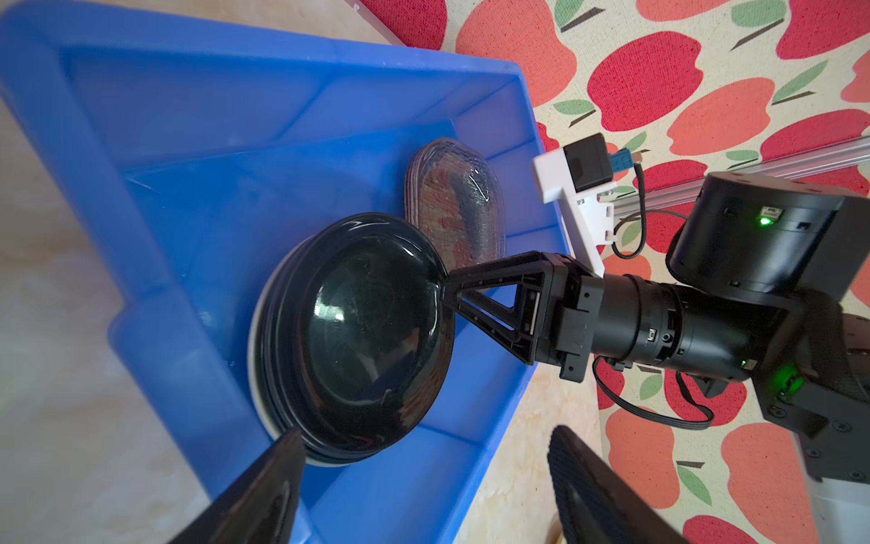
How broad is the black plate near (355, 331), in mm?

Approx. 150 millimetres.

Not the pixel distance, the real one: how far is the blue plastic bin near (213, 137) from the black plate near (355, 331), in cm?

Approx. 13 centimetres.

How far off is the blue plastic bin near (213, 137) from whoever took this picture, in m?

Approx. 0.16 metres.

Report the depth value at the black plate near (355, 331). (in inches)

Approx. 8 inches.

